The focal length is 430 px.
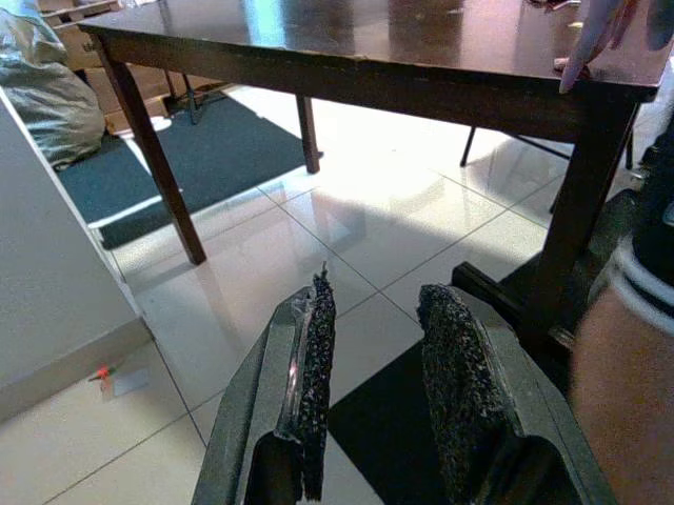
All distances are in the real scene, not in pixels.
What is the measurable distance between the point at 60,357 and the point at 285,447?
3.566 ft

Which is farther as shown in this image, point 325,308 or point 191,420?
point 191,420

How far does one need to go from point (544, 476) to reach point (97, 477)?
100.3cm

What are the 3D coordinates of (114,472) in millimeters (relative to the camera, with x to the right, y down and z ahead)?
(-449, 434, 827)

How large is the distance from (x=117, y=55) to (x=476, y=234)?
3.201 feet

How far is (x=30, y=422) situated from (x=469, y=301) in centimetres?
115.6

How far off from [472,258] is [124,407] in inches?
35.73

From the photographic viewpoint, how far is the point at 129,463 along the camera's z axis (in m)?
0.84

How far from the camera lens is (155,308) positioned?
111.9 cm

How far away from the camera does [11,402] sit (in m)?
0.92

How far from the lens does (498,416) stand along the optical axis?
6.7 cm

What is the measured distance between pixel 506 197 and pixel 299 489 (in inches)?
52.78

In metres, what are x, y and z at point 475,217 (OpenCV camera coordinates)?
(0.390, -0.101, 1.246)

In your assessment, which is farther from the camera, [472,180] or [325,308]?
[472,180]

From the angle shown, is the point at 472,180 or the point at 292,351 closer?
the point at 292,351

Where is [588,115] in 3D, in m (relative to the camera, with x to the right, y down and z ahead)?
(0.244, -0.136, 0.420)

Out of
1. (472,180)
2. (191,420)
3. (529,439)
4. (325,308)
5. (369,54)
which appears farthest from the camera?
(472,180)

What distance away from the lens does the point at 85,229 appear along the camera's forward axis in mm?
875

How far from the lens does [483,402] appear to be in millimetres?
70

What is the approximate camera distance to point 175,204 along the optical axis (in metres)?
1.10

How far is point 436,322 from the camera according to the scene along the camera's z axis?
0.301ft

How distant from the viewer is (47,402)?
95.2cm

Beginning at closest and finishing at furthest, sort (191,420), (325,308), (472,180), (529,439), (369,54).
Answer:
(529,439) < (325,308) < (369,54) < (191,420) < (472,180)
